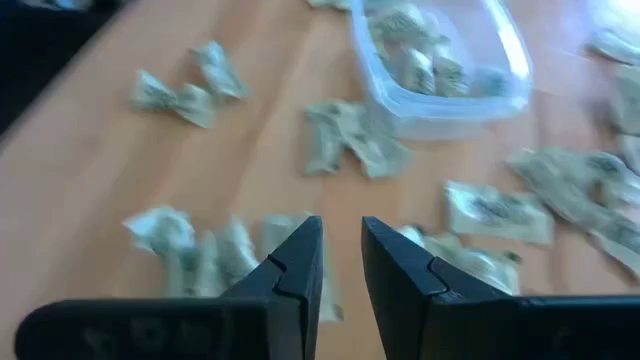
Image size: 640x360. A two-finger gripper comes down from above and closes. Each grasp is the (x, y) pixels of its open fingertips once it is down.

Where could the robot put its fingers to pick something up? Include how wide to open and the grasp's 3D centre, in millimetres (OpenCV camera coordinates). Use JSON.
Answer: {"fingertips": [[166, 130], [226, 40]], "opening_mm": 86, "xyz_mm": [-80, -66, 218]}

